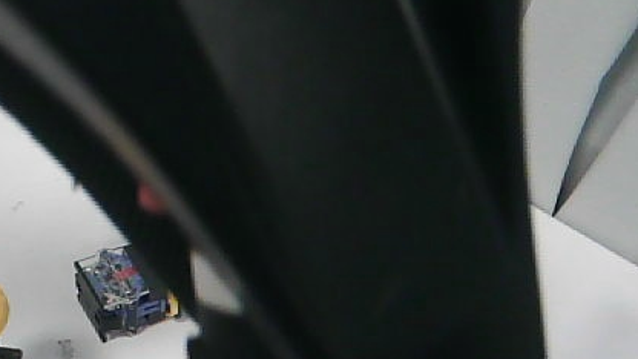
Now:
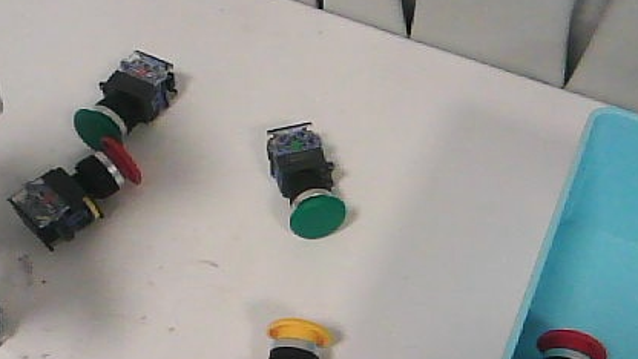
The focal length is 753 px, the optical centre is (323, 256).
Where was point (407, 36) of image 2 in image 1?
[553, 215]
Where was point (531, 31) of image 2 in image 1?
out of view
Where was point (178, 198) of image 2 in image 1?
hidden
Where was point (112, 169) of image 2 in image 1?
hidden
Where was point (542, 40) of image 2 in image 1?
out of view
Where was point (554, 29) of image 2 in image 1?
out of view
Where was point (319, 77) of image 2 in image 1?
hidden
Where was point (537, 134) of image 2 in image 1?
out of view
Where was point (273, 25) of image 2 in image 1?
hidden
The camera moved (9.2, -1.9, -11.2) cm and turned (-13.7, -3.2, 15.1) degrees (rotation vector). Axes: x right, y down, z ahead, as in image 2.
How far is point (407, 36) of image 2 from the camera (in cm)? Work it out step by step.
Match in image 1: (553, 215)
Lens distortion: small
With the camera's turn undone = (553, 215) rotated by (13.7, 3.2, -15.1) degrees = (568, -42)
Shift in x = 568 - 407 = 161 px
Pixels from centre = 568 - 323 = 245 px
Depth = (focal length * move right - pixels from centre * move ahead) / shift = (753 * 9.2 - 245 * (-11.2)) / 161 = (6927.6 - (-2744)) / 161 = 9671.6 / 161 = 60.1 cm
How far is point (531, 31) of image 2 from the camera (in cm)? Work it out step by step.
Match in image 1: out of view, so can't triangulate
Estimated depth: about 53.8 cm
